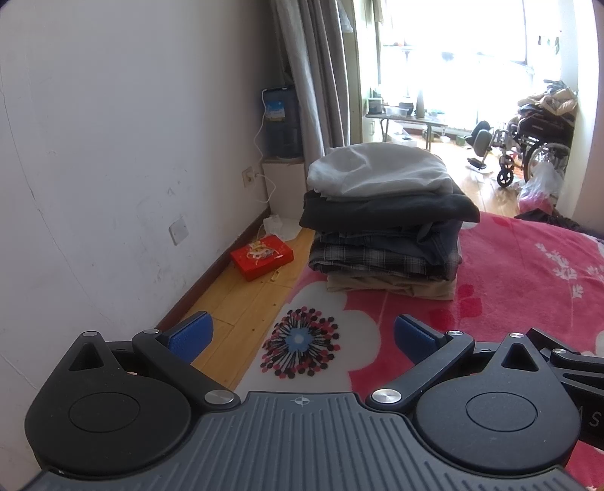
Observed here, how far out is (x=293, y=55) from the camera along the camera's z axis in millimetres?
1044

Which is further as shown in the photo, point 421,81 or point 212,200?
point 421,81

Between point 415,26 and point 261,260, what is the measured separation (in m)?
2.778

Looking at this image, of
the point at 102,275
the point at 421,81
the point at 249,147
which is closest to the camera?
the point at 102,275

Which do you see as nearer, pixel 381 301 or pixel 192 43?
pixel 381 301

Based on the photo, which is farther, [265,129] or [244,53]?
[265,129]

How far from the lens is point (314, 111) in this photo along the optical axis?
1187 millimetres

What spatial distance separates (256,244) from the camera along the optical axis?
1217 millimetres

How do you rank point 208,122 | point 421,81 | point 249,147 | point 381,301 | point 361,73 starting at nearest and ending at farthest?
point 381,301, point 208,122, point 249,147, point 361,73, point 421,81

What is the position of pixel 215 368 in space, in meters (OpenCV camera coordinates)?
(-0.284, 0.375, 0.818)

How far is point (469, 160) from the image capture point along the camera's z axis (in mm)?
1843

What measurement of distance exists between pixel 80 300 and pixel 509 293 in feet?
3.214

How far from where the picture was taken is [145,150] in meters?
0.731

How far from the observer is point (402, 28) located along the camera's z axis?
79.71 inches

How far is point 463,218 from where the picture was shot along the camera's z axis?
26.8cm

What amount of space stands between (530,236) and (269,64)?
1314mm

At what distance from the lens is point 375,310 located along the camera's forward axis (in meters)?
0.346

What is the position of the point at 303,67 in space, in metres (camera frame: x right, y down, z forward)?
(-0.006, -0.812, 1.076)

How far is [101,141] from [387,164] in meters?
0.727

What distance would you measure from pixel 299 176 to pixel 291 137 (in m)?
0.204

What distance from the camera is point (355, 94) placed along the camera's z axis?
153.3cm

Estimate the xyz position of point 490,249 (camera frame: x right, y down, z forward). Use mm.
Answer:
(331, -2, 429)

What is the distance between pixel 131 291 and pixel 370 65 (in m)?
2.040
